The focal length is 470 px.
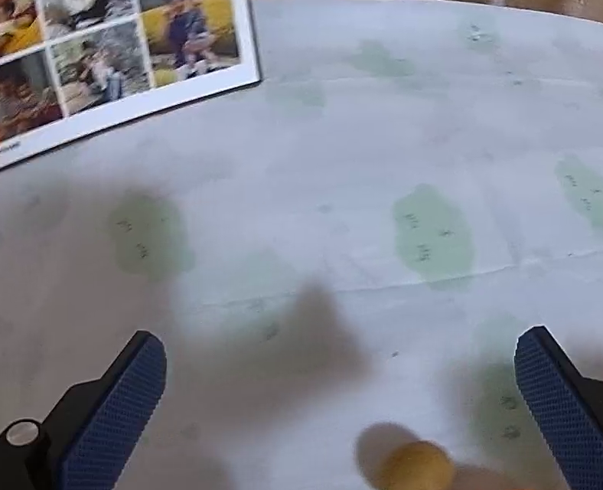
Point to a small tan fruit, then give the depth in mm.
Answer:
(415,473), 152 mm

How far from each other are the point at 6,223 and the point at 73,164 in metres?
0.062

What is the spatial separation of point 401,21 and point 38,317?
38.2 centimetres

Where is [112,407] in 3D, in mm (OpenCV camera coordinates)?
(-39, 34, 88)

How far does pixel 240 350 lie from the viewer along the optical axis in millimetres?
208

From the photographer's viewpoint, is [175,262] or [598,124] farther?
[598,124]

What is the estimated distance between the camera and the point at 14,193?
27.1 cm

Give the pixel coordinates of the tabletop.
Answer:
(422, 127)

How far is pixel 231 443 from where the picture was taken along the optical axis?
180mm

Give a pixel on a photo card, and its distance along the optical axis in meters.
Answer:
[55, 50], 0.265 meters

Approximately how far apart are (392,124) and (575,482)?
10.81 inches

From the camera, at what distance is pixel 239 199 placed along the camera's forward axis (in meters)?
0.268

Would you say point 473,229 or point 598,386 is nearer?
point 598,386

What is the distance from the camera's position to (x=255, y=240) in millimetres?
249

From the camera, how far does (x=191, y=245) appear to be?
24.6 cm

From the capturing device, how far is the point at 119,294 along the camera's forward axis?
0.741 feet

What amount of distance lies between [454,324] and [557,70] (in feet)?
0.995

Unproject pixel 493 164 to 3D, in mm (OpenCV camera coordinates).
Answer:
(126, -52, 288)

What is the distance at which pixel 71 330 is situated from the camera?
21.1cm

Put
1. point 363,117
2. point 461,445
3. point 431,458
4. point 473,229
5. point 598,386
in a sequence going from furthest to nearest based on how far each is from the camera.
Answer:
point 363,117 > point 473,229 > point 461,445 > point 431,458 > point 598,386
